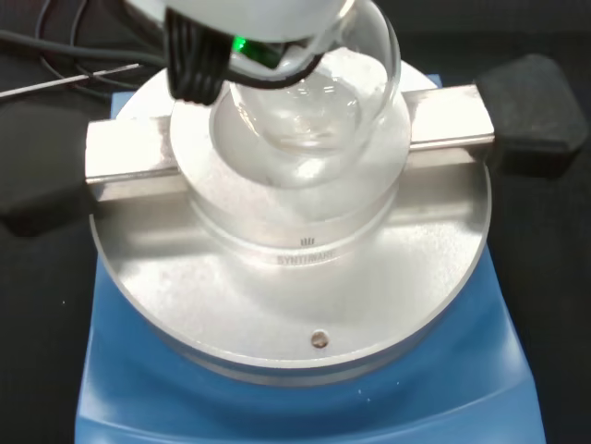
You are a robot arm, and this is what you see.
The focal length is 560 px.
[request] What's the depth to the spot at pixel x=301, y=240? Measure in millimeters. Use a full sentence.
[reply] The picture puts the spot at pixel x=301, y=240 at a depth of 181 millimetres.
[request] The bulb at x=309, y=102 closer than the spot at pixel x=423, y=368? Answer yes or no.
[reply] Yes.
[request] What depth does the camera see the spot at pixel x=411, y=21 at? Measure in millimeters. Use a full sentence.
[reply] From the lens, the spot at pixel x=411, y=21 is about 386 millimetres away.
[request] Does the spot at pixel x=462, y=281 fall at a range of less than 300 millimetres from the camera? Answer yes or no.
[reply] Yes.
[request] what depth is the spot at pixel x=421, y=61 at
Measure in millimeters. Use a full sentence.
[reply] The picture puts the spot at pixel x=421, y=61 at a depth of 368 millimetres.
